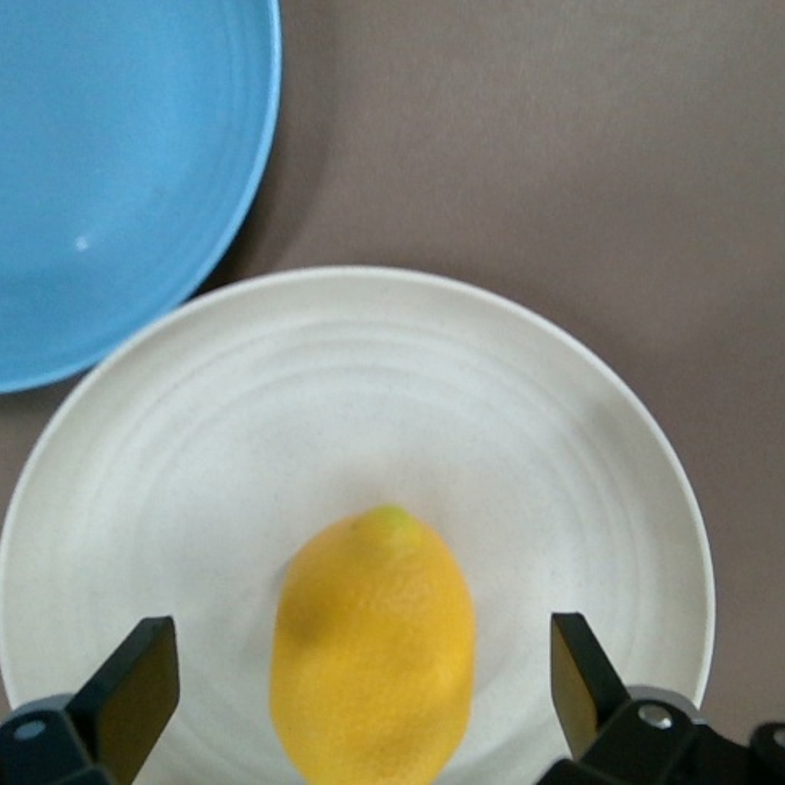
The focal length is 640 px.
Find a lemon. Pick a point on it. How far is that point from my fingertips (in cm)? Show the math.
Where the fingertips would meet: pixel (364, 625), depth ~ 16.4 cm
Lemon: pixel (375, 620), depth ~ 17.6 cm
Forward = object depth - fingertip depth = 17.6 - 16.4 = 1.2 cm
Right of the fingertips ~ 0.2 cm
Down from the fingertips ~ 0.3 cm
Total distance = sqrt(forward**2 + right**2 + down**2) = sqrt(1.2**2 + 0.2**2 + 0.3**2) = 1.3 cm
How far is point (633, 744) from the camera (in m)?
0.097
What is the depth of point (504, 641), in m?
0.217
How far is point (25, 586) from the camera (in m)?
0.198
